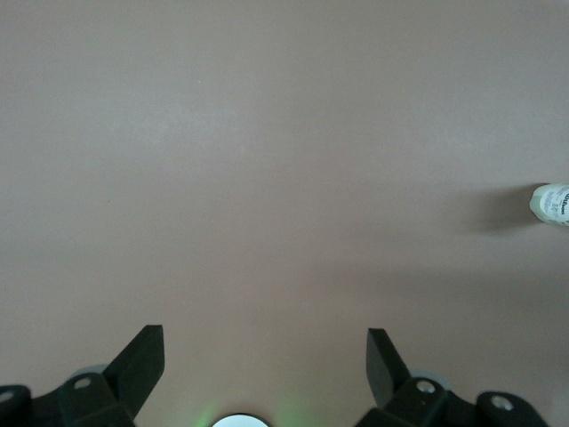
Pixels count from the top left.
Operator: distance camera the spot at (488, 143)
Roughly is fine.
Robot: 62 centimetres
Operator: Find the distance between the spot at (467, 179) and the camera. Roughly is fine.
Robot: 63 centimetres
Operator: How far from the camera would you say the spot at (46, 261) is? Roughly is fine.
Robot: 64 centimetres
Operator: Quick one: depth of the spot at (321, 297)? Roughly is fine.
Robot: 66 centimetres
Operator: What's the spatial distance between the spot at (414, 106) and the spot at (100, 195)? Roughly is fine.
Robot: 59 centimetres
